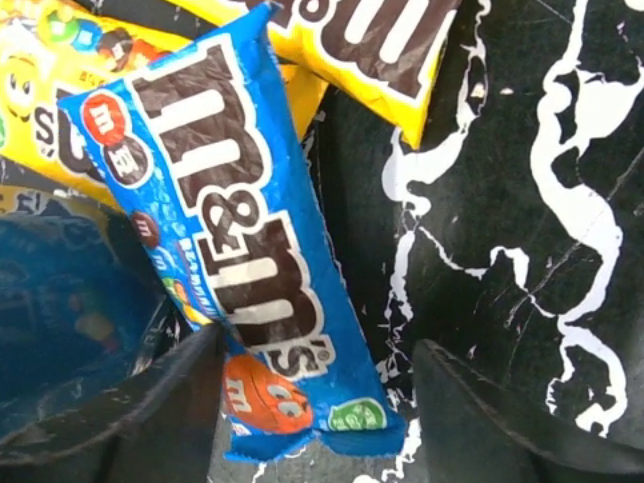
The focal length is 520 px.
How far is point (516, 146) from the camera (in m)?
0.137
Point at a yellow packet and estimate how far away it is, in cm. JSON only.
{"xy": [44, 51], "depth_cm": 16.1}
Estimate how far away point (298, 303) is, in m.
0.130
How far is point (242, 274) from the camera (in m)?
0.130
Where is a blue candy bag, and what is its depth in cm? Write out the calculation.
Position in the image: (192, 142)
Endpoints: (166, 56), (355, 454)
Size in pixels = √((355 - 166)² + (454 - 56)²) = 441 px
True size ≈ 11.1 cm
Distance = focal length × true size / size in pixels = 520 × 11.1 / 441 = 13.1 cm
